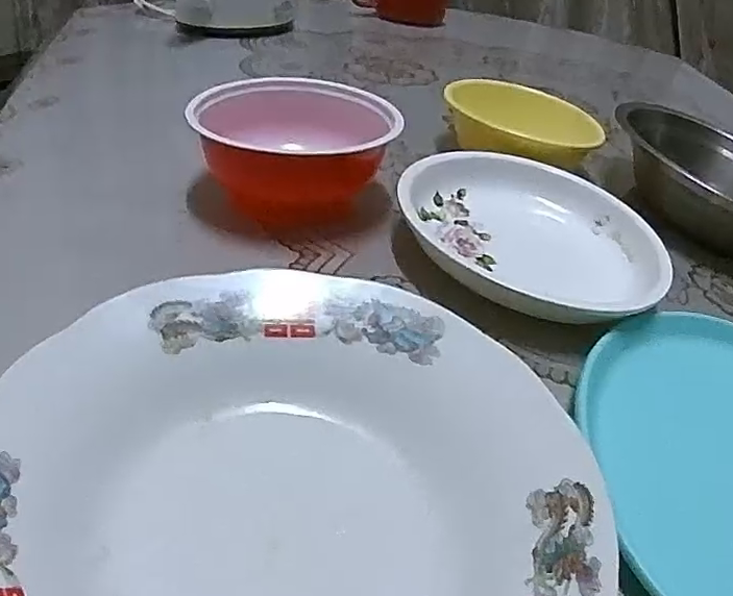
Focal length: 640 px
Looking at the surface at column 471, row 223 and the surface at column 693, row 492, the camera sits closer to the surface at column 693, row 492.
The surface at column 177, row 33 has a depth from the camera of 0.646 metres.
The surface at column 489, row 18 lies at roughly 0.875 metres from the camera.
